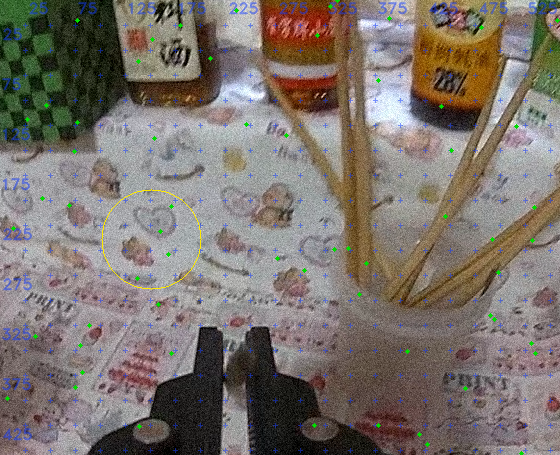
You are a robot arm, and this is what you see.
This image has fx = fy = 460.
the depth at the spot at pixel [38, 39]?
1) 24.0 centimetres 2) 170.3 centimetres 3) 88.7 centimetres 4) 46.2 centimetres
1) 24.0 centimetres
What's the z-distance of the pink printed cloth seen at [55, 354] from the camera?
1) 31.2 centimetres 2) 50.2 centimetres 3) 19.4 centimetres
1) 31.2 centimetres
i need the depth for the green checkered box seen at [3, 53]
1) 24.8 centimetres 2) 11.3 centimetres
1) 24.8 centimetres
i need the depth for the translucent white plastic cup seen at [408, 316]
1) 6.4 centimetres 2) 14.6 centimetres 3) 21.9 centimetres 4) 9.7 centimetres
3) 21.9 centimetres
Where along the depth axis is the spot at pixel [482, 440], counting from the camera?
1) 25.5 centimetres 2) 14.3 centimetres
1) 25.5 centimetres
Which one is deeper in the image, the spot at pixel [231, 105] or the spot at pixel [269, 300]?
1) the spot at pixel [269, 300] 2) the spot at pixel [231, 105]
1) the spot at pixel [269, 300]
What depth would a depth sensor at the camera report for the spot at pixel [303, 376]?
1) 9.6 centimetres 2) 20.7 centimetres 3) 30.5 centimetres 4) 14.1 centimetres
3) 30.5 centimetres
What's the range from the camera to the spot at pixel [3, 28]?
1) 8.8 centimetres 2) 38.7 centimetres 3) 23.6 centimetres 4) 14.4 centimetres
3) 23.6 centimetres
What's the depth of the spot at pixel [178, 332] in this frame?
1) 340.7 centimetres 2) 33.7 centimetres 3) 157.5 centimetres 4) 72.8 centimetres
2) 33.7 centimetres
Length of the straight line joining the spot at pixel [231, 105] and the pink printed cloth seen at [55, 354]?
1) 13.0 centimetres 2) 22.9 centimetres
2) 22.9 centimetres
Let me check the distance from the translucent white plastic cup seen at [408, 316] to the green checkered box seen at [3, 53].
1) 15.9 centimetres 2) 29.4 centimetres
2) 29.4 centimetres
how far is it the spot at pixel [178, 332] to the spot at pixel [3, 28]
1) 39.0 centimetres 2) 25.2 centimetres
2) 25.2 centimetres
